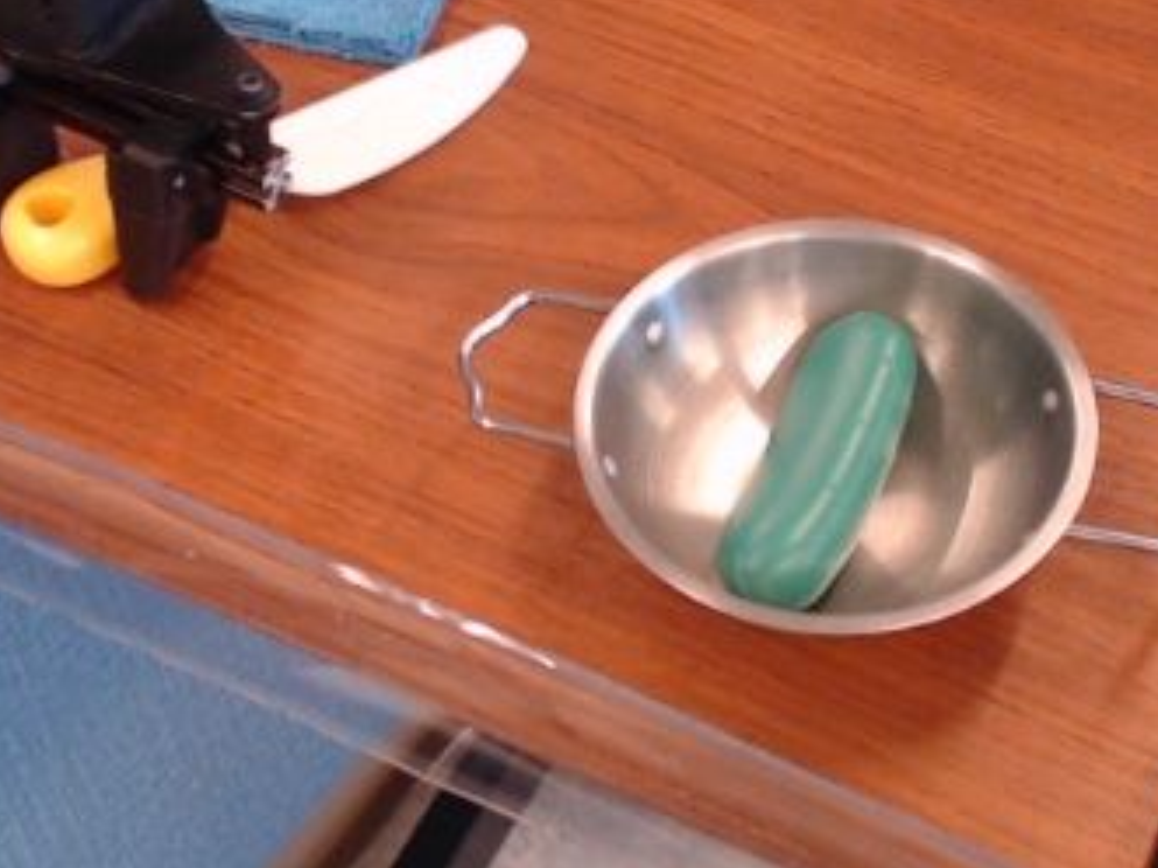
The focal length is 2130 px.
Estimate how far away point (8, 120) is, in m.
0.473
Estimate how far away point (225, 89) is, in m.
0.425
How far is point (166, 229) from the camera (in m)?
0.441
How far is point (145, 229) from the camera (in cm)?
44.4
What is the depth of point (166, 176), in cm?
43.1
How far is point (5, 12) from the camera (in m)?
0.423
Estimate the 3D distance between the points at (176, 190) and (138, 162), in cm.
1.0
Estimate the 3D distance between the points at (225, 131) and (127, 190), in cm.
2.3
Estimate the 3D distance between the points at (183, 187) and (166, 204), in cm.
0.5
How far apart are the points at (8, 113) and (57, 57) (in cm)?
5.4
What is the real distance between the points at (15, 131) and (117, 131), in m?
0.047
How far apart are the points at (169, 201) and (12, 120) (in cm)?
6.2
